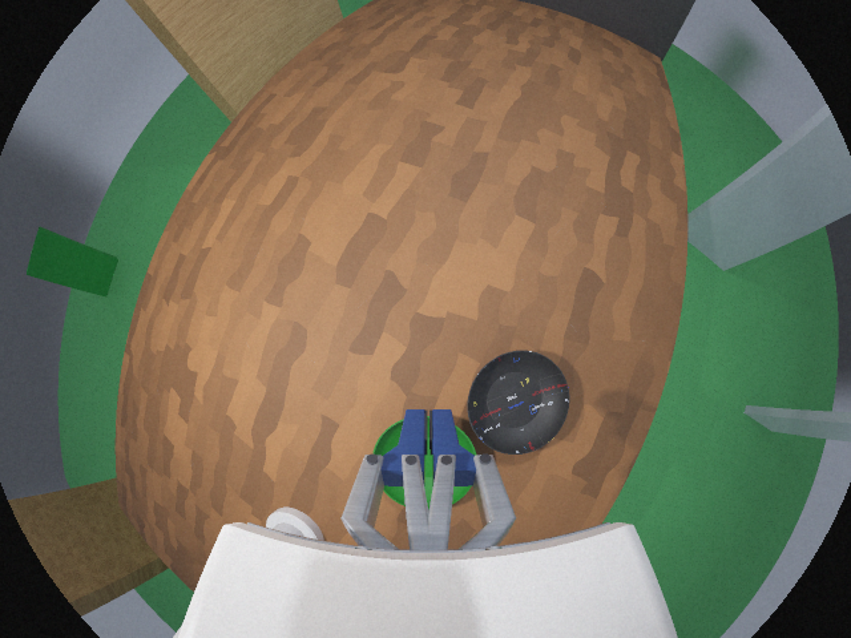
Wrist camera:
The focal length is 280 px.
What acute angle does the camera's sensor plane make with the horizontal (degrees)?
9°

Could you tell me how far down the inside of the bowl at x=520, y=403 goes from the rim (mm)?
28 millimetres

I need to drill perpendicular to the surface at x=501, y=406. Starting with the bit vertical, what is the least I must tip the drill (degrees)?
0°

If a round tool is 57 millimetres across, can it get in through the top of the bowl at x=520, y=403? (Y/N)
Y

